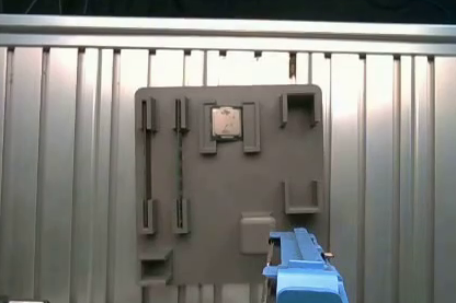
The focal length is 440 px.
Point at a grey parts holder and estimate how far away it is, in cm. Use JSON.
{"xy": [229, 156], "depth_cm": 47.8}
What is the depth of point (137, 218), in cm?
46.6
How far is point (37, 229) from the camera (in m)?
0.480
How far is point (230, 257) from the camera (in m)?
0.476
